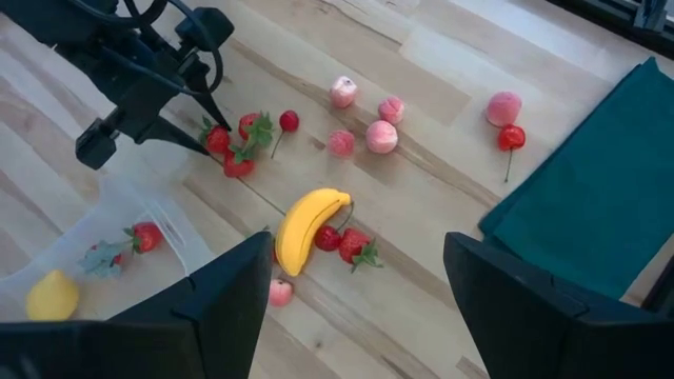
(1) quick check: the strawberry at pixel (329, 238) left or right of the tool tip
Solution: Left
(2) Current distance from fingertips to the banana?
Solution: Approx. 225 millimetres
(3) Is the stem at pixel (344, 221) positioned less than 430 millimetres from the arm's fingertips? Reply YES or NO.
Solution: YES
